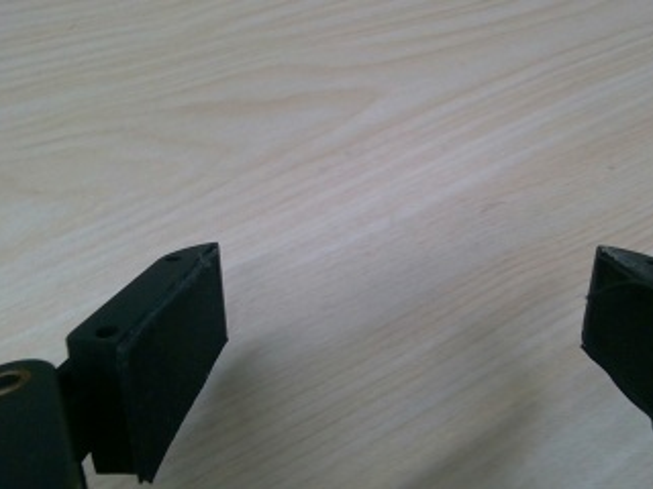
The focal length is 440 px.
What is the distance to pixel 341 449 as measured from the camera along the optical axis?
101 millimetres

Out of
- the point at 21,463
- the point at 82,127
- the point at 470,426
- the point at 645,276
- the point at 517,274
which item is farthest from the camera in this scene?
the point at 82,127

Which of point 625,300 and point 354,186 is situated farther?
point 354,186

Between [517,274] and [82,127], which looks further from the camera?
[82,127]

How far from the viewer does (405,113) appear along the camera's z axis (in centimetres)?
15.6

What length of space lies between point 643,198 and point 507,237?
53 millimetres

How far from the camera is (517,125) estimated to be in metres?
0.155

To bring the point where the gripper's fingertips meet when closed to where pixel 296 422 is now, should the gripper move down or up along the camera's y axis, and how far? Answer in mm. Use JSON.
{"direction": "down", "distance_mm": 35}

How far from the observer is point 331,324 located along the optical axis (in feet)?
0.381

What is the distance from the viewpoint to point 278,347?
0.113 meters

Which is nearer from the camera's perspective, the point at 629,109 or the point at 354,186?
the point at 354,186

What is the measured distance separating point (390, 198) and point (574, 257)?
0.058m

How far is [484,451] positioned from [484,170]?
87 millimetres

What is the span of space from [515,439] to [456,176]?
0.263 ft

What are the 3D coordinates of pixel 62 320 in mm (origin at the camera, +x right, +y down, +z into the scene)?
(-66, 19, 117)

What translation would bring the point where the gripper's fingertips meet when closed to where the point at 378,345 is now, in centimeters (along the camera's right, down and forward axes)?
(-0.7, 2.0, 0.2)

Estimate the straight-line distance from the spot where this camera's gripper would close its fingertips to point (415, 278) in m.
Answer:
0.013

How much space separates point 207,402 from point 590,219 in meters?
0.124

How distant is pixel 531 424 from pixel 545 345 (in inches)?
0.85

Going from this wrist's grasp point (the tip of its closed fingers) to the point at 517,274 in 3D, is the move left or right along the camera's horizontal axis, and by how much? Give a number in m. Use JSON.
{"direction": "right", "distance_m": 0.035}

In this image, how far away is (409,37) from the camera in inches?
7.06

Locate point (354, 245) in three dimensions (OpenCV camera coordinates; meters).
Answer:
(0.008, 0.000, 0.128)

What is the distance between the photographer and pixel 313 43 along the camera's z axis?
17.5 centimetres

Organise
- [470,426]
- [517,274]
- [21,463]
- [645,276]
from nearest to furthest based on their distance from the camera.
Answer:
1. [21,463]
2. [645,276]
3. [470,426]
4. [517,274]

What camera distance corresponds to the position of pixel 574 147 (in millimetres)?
149

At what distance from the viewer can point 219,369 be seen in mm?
110

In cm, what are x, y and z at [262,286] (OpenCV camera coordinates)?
(-1.7, 1.1, 12.0)
